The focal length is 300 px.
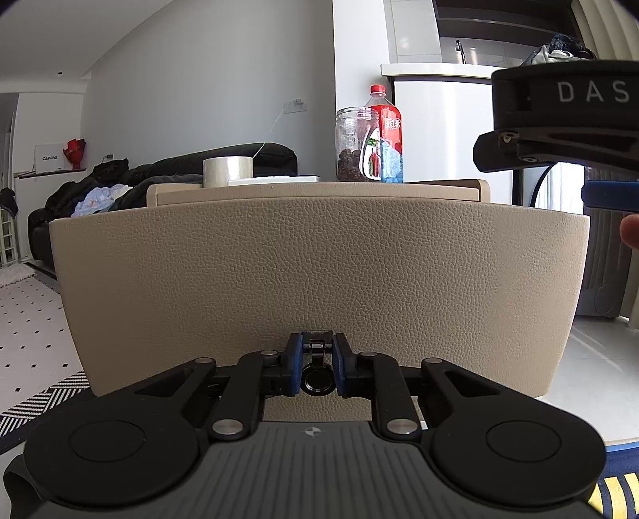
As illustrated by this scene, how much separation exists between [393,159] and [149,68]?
118.11 inches

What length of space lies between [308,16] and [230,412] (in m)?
2.245

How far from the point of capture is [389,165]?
53.1 centimetres

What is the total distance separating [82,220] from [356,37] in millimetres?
1421

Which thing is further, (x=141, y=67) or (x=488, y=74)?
(x=141, y=67)

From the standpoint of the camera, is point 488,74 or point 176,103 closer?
point 488,74

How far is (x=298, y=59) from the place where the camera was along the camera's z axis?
1627mm

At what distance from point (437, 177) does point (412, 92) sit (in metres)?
0.347

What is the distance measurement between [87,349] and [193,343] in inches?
4.01

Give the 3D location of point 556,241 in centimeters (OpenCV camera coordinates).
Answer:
(15.5, -1.7, 14.6)

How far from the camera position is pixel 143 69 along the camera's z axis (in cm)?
217.2

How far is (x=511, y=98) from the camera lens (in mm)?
54

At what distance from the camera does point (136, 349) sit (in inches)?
6.68

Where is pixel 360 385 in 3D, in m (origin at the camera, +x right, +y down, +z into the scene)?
(0.015, 0.040, 0.095)

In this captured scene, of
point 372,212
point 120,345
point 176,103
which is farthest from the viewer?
point 176,103

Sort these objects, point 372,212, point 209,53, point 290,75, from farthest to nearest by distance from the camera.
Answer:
1. point 209,53
2. point 290,75
3. point 372,212

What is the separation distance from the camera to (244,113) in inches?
74.38

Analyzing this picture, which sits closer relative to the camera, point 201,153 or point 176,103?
point 201,153

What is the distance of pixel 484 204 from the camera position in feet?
0.469

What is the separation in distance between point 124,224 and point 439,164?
42.87 inches

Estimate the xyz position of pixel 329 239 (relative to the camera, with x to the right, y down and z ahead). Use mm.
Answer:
(7, -14, 149)

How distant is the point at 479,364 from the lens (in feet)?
0.549

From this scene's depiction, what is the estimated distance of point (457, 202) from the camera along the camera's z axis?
14.2 centimetres
